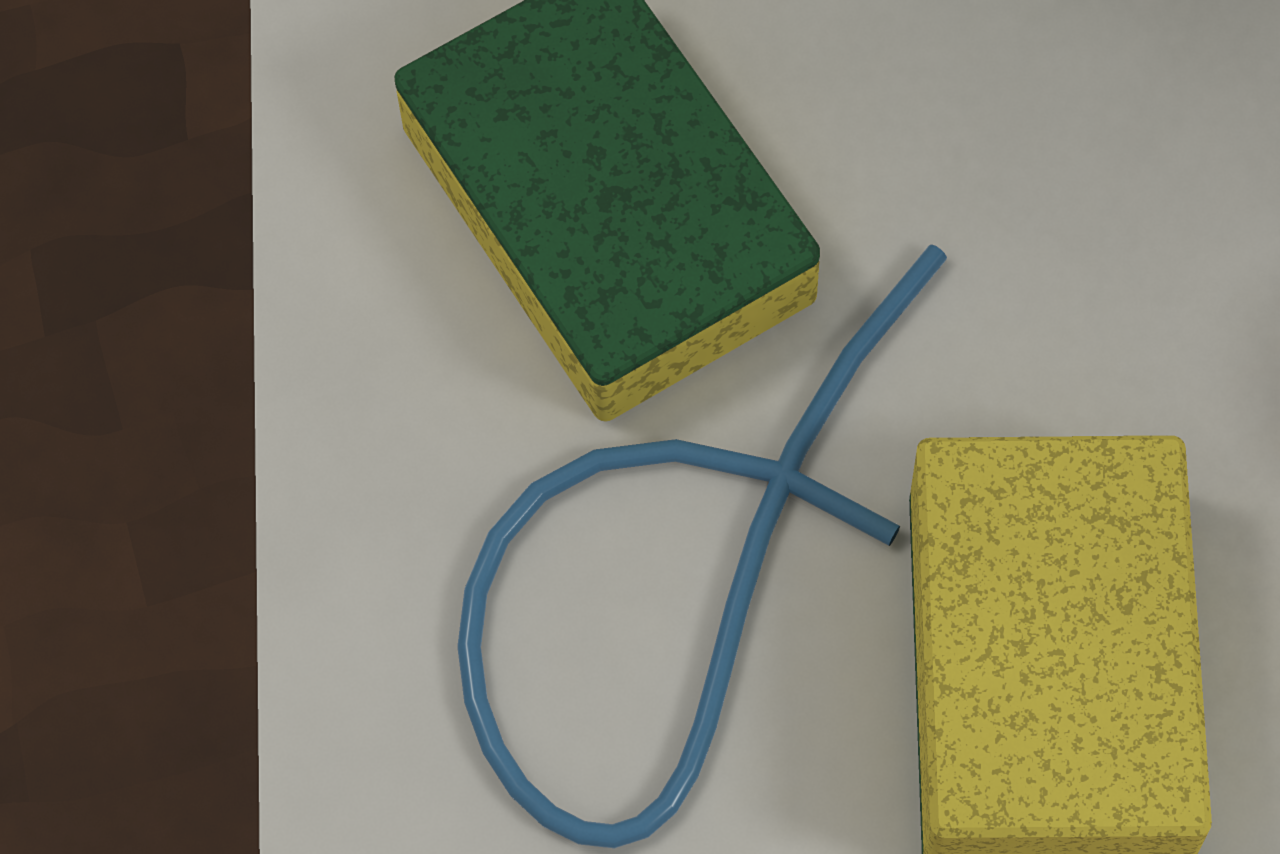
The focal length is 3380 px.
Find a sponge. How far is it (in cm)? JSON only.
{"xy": [608, 193], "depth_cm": 91.5}
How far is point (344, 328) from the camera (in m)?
0.94
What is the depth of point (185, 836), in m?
1.67
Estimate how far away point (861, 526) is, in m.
0.91
